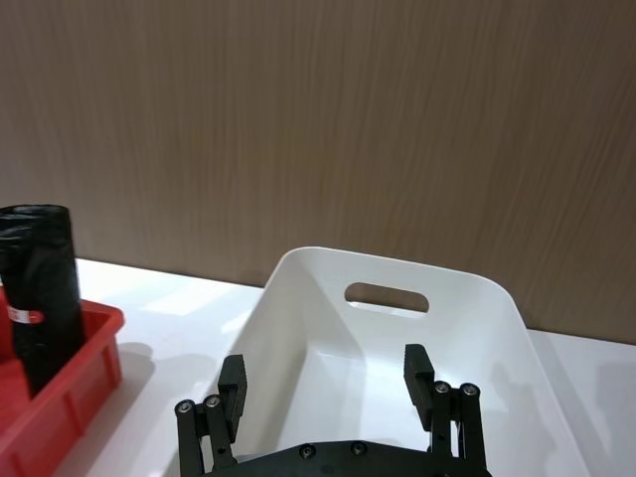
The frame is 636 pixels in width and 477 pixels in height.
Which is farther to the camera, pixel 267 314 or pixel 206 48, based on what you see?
pixel 206 48

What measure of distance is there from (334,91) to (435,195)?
143mm

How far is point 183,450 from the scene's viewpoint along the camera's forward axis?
122 mm

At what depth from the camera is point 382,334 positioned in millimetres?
382

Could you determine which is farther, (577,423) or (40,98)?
(40,98)

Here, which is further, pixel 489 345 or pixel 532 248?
pixel 532 248

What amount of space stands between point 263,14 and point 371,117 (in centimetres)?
13.1

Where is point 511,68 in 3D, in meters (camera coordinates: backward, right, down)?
(-0.321, 0.162, -0.141)

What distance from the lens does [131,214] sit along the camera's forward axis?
47.6 centimetres

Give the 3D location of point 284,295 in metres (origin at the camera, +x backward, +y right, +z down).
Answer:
(-0.341, -0.027, 0.049)

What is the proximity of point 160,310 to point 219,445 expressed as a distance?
348 millimetres

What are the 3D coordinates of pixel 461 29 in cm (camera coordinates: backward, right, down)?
(-31.5, 11.8, -17.0)

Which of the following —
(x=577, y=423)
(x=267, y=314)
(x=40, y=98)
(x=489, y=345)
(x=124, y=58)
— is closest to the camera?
(x=267, y=314)

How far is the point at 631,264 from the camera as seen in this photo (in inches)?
15.22

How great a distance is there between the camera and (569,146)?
342 millimetres

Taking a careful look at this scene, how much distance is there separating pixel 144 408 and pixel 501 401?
29.0 centimetres

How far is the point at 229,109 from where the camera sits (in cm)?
39.1

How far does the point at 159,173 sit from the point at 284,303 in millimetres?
222

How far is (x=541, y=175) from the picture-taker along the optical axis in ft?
1.184

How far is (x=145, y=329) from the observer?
41.4 centimetres

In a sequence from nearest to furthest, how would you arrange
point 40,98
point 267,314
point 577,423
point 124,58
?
1. point 267,314
2. point 577,423
3. point 124,58
4. point 40,98

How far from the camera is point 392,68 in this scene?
1.121ft

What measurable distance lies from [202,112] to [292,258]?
0.600 ft
